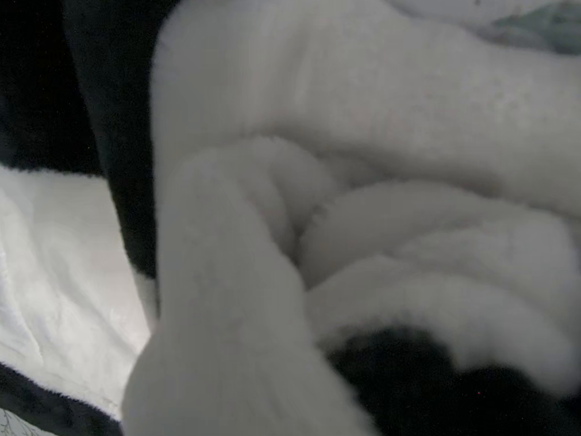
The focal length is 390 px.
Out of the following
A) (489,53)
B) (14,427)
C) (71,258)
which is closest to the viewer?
(489,53)

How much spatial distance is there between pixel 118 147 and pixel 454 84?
73 mm

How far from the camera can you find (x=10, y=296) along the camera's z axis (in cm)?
16.9

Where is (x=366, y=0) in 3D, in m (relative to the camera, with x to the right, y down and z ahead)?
(0.015, -0.040, 0.081)

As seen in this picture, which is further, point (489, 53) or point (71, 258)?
point (71, 258)

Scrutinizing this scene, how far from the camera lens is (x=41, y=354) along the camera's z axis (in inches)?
7.31

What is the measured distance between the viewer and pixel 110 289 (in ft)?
0.468

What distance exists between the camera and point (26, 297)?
0.165 m

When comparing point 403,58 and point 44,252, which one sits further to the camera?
point 44,252

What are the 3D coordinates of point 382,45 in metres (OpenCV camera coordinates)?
(0.018, -0.032, 0.080)

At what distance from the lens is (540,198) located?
79mm

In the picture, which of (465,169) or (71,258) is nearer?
(465,169)

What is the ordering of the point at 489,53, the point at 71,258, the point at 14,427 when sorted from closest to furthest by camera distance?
the point at 489,53, the point at 71,258, the point at 14,427

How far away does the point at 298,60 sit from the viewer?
83 millimetres

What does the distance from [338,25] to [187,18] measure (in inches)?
1.22

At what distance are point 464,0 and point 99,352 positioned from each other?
0.178 m

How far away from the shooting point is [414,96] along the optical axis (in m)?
0.080

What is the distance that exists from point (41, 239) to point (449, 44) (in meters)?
0.148

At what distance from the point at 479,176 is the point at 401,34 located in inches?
1.21

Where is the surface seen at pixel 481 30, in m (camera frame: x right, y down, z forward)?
(0.042, -0.038, 0.089)

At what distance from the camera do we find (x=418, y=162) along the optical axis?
0.082 metres

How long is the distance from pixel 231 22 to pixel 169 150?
2.8 centimetres

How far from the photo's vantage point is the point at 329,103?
0.084 m
